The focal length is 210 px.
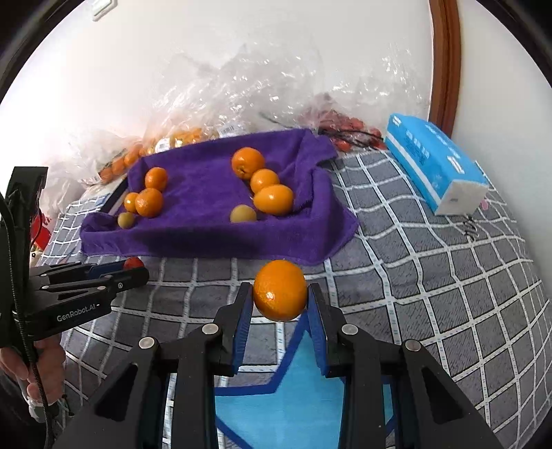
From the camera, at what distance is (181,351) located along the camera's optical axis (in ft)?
0.199

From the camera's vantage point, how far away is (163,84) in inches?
11.87

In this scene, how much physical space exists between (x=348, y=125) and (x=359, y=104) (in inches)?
2.82

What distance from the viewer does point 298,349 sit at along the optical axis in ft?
0.448

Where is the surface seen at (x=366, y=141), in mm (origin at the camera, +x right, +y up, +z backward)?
(145, 156, -310)

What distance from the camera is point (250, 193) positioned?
0.246 metres

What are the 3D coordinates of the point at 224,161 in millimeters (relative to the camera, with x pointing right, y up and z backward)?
(-88, 117, -318)

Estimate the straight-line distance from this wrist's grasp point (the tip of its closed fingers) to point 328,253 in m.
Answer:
0.072

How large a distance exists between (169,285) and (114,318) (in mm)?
80

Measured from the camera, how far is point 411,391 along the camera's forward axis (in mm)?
42

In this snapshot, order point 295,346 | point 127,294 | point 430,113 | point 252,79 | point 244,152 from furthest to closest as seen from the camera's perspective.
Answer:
point 430,113
point 252,79
point 244,152
point 127,294
point 295,346

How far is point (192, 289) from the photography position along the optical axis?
0.596 ft

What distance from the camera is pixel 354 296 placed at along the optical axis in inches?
5.90

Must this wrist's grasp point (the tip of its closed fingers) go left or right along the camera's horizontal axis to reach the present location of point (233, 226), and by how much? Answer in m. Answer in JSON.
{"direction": "left", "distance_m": 0.040}

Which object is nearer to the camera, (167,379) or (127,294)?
(167,379)

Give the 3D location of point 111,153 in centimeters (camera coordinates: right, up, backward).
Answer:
(-38.0, 18.4, -34.1)

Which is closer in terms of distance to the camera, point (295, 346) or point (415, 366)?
point (415, 366)

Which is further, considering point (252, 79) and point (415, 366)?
point (252, 79)

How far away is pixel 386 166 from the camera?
250mm

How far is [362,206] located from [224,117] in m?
0.283

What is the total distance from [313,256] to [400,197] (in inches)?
5.00

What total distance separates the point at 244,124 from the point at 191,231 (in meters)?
0.248

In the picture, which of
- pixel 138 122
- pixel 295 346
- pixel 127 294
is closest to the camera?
pixel 295 346

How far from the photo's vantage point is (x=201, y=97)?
0.342 metres

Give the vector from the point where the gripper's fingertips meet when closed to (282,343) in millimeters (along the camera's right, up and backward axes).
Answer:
(1, -43, -12)

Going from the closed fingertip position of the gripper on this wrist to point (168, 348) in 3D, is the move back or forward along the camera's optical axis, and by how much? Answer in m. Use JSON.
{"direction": "back", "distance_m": 0.063}

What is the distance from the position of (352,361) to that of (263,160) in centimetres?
24.8
